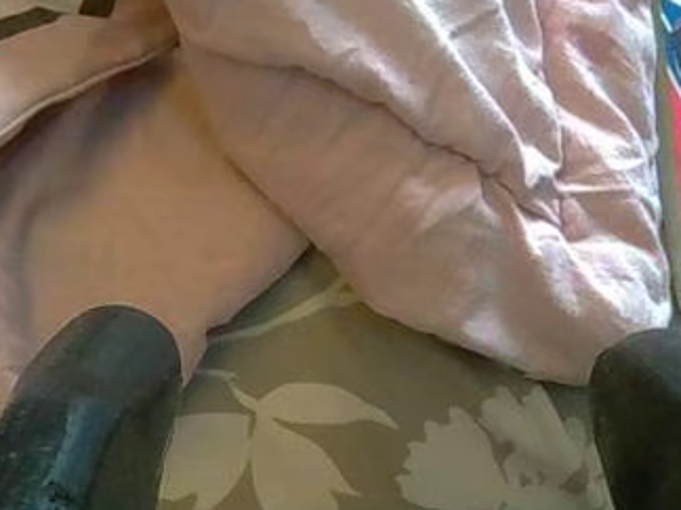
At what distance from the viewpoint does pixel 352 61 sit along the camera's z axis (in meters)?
0.212

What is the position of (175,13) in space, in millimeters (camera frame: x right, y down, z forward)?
(-42, -60, 216)

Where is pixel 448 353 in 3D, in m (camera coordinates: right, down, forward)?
(0.032, 0.030, 0.251)

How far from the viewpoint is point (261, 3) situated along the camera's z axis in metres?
0.208

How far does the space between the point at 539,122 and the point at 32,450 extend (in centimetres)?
20.5

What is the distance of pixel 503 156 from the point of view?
23.2 cm

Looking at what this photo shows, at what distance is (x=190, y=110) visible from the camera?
240 mm

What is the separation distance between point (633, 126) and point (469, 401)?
0.320 feet

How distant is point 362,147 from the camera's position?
0.735 feet

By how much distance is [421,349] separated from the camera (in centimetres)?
25.0

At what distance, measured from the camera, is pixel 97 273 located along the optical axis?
23.1 cm

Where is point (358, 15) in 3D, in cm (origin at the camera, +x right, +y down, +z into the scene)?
(0.4, -5.8, 21.2)

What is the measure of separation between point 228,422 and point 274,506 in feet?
0.106

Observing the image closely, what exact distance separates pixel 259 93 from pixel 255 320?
0.067 meters

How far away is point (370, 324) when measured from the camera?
0.250 m

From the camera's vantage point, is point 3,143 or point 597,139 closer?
point 3,143

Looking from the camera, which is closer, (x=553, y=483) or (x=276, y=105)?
(x=276, y=105)

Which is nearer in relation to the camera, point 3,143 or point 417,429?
point 3,143

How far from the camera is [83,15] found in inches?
9.69

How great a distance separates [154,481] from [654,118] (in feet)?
0.741

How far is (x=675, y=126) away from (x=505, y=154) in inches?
3.22
